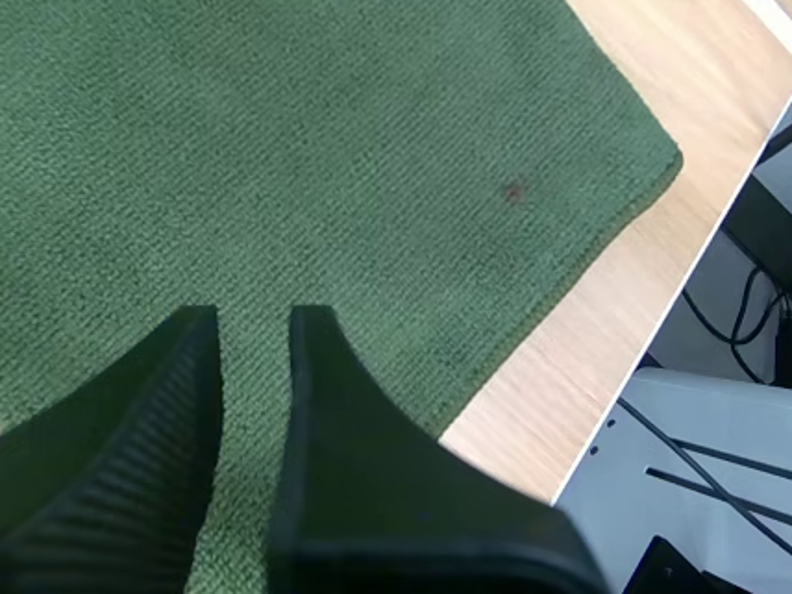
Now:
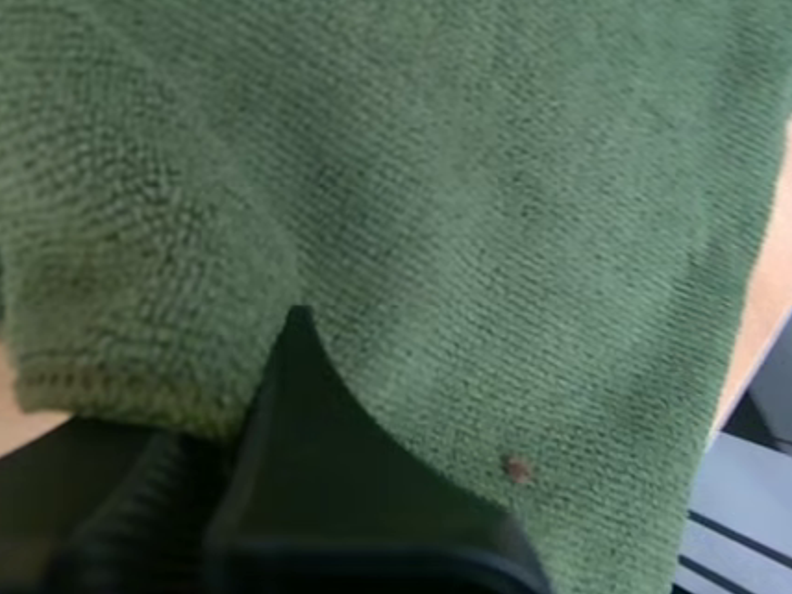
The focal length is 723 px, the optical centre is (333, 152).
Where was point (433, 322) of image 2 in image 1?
[334, 231]
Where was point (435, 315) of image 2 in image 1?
[335, 226]
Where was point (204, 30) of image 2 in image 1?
[128, 58]
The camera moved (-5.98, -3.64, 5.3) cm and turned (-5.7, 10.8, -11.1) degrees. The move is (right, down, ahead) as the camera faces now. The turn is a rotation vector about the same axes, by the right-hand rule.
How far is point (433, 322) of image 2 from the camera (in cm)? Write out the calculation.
In image 1: (334, 231)
Lens distortion: small
Without the rotation = (334, 231) rotated by (5.7, -10.8, 11.1) degrees = (189, 145)
Shift in x = 189 - 433 = -244 px
Pixels from centre = 189 - 333 = -144 px
Depth = (focal length * move right - pixels from centre * move ahead) / shift = (723 * (-5.98) - (-144) * 5.3) / (-244) = (-4323.54 - (-763.2)) / (-244) = -3560.34 / (-244) = 14.6 cm
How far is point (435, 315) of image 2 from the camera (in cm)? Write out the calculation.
In image 1: (335, 226)
Lens distortion: small
Without the rotation = (335, 226) rotated by (5.7, -10.8, 11.1) degrees = (191, 140)
Shift in x = 191 - 435 = -244 px
Pixels from centre = 191 - 333 = -142 px
Depth = (focal length * move right - pixels from centre * move ahead) / shift = (723 * (-5.98) - (-142) * 5.3) / (-244) = (-4323.54 - (-752.6)) / (-244) = -3570.94 / (-244) = 14.6 cm
